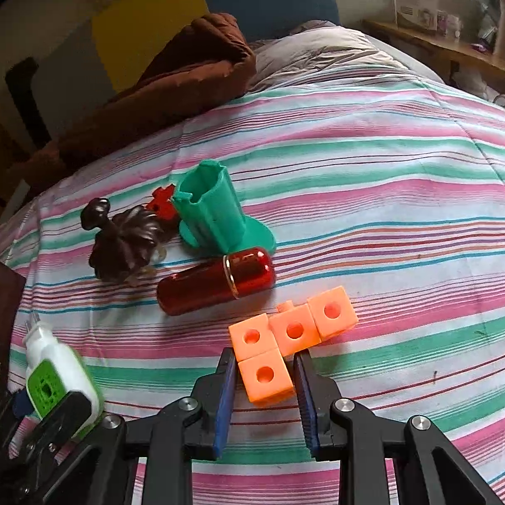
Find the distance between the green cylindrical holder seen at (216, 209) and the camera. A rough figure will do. Around 14cm.
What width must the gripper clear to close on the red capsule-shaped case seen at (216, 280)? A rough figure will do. I'd put it at 3cm.
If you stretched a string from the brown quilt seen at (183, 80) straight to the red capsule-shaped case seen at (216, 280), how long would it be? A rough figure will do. Around 26cm.
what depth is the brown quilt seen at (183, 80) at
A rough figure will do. Approximately 22cm.
